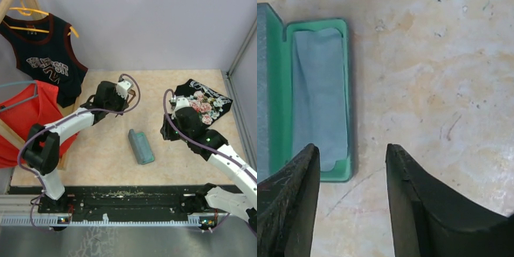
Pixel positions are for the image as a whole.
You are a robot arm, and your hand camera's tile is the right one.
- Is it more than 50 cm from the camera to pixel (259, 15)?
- no
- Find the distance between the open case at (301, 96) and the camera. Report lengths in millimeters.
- 338 mm
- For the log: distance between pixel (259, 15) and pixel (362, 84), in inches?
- 4.7 in
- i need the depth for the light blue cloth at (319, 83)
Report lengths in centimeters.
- 34.1 cm
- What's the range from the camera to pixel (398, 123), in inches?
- 13.4 in
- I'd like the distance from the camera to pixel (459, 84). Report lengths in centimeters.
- 33.0 cm
